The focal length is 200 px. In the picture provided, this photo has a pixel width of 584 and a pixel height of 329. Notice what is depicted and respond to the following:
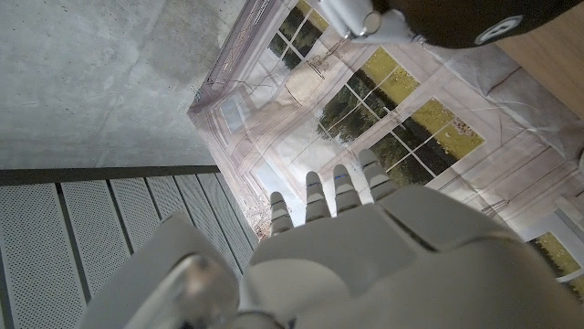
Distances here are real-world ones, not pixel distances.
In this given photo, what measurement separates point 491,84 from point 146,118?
1.380 meters

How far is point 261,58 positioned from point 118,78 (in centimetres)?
62.1

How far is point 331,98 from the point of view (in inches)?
25.18

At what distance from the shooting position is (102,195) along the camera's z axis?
3.670 ft

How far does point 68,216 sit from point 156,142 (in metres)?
0.519

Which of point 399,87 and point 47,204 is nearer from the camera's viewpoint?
point 399,87

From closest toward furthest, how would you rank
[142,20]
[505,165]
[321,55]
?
[505,165] → [321,55] → [142,20]

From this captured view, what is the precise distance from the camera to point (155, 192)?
1350mm

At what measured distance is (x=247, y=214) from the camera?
79.1 cm

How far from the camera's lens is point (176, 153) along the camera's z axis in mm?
1452

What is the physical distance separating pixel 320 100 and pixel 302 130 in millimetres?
105

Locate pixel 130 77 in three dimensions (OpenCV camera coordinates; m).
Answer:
(-0.688, -0.373, 0.890)

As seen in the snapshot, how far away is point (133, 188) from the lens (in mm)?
1258

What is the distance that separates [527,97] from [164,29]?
115.1cm

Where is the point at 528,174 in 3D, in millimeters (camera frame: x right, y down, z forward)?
(498, 8, 420)

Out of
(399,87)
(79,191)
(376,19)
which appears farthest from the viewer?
(79,191)

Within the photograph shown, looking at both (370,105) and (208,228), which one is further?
(208,228)

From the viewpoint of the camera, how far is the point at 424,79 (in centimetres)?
52.3

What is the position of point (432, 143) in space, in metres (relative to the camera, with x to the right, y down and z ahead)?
(0.353, -0.060, 0.496)

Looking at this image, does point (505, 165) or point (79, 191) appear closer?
point (505, 165)

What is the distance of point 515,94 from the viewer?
1.451ft

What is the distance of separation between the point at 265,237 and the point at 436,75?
687mm

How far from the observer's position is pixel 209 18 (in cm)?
88.8
